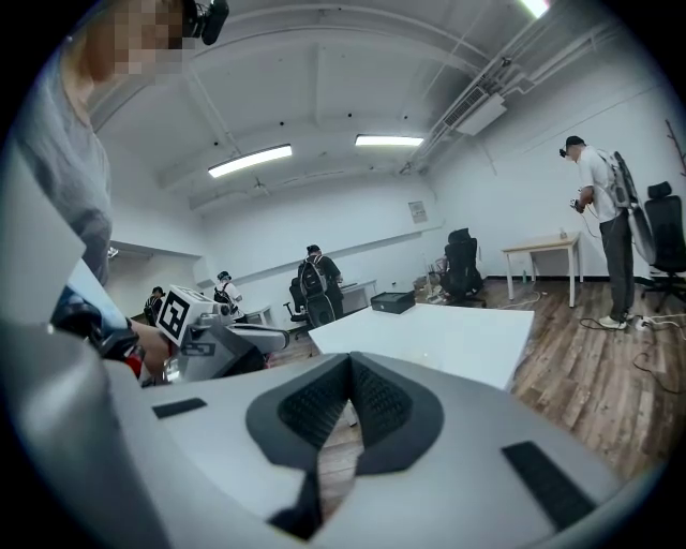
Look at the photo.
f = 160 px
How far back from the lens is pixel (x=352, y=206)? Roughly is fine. approx. 346 centimeters
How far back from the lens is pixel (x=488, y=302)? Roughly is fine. approx. 207 centimeters
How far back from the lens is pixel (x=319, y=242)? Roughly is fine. approx. 334 centimeters
